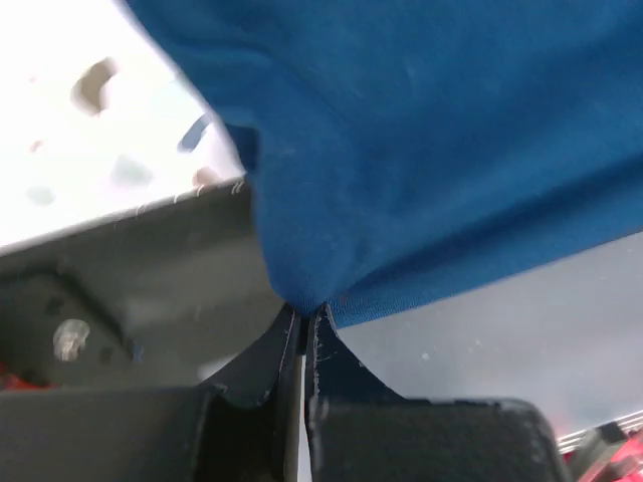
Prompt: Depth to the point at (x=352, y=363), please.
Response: 8.8 cm

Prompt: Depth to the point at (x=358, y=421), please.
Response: 3.2 cm

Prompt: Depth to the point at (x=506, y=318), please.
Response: 28.0 cm

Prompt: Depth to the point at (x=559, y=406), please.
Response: 42.1 cm

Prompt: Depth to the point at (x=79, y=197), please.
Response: 15.1 cm

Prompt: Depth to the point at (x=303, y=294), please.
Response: 14.6 cm

